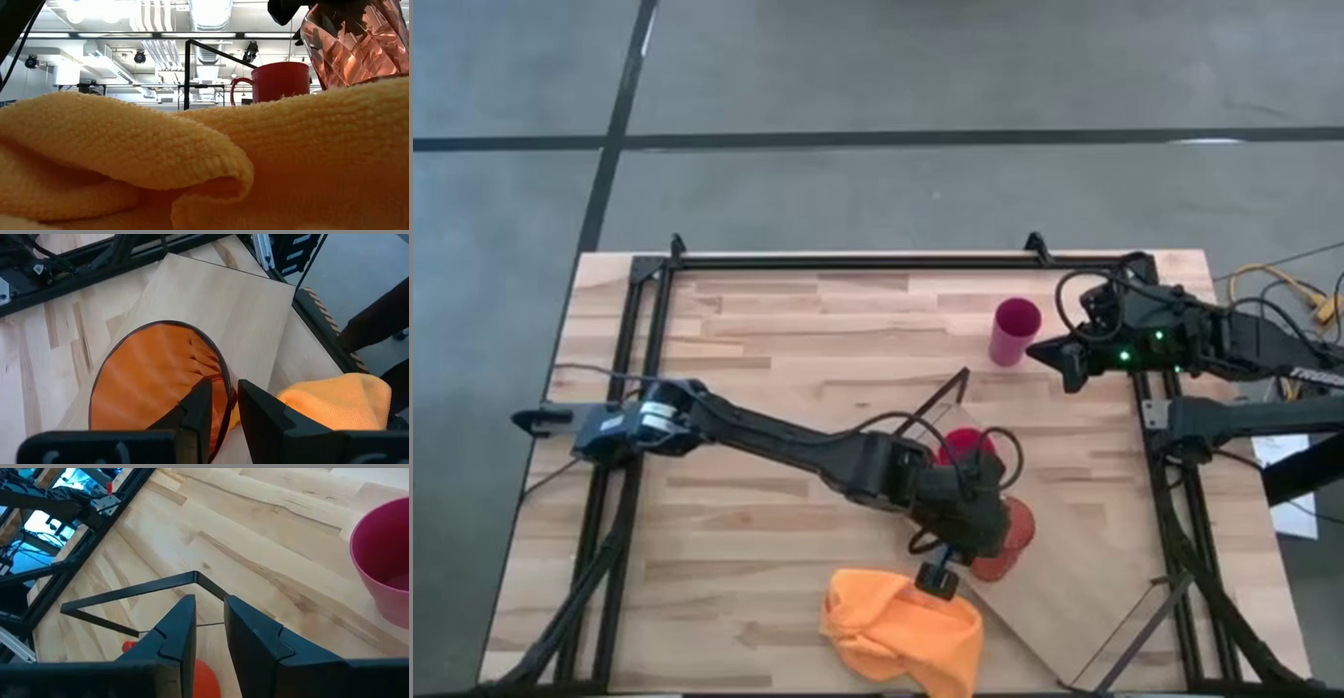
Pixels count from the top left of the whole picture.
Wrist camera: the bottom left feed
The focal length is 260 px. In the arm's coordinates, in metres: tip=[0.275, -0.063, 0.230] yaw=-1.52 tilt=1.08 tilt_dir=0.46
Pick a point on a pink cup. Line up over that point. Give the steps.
Pink cup: pixel (402, 554)
Going straight down, the gripper lands at: (335, 680)
Gap right in the picture ≈ 0.096 m
Gap up in the picture ≈ 0.097 m
Picture right, in the arm's axes = (cos(yaw), sin(yaw)) = (cos(-1.52), sin(-1.52)) = (0.051, -0.999)
Picture up, in the arm's axes = (-sin(yaw), cos(yaw)) = (0.999, 0.051)
Move = gap right * picture right + gap up * picture up = 0.096 * (0.051, -0.999) + 0.097 * (0.999, 0.051) = (0.102, -0.091) m
New position = tip + move = (0.275, -0.063) + (0.102, -0.091) = (0.377, -0.154) m
Length of the move = sqrt(0.102^2 + (-0.091)^2) = 0.137 m
Lined up before the move (within 0.02 m)? 0.137 >= 0.02, so no
